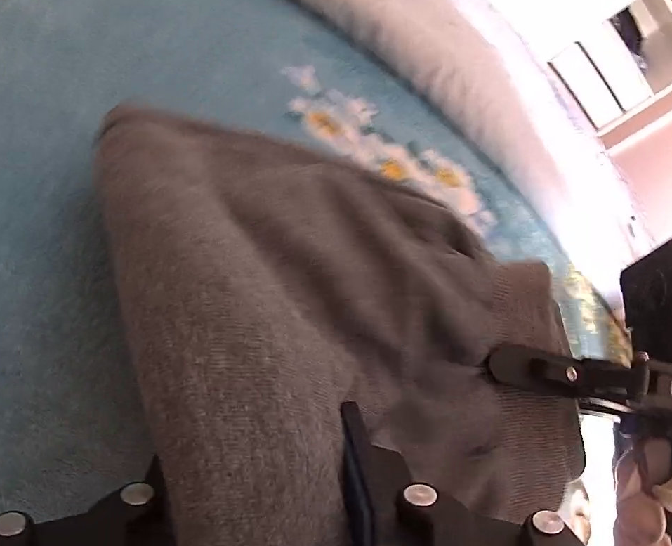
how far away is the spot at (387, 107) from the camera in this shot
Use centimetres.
Around 40.0 centimeters.
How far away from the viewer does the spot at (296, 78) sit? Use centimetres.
Around 32.8 centimeters.
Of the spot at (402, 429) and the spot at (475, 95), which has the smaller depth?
The spot at (402, 429).
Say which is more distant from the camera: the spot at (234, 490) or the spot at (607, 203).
The spot at (607, 203).
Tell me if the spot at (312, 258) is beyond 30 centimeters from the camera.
No.
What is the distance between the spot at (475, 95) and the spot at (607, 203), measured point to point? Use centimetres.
Around 55.5 centimeters.
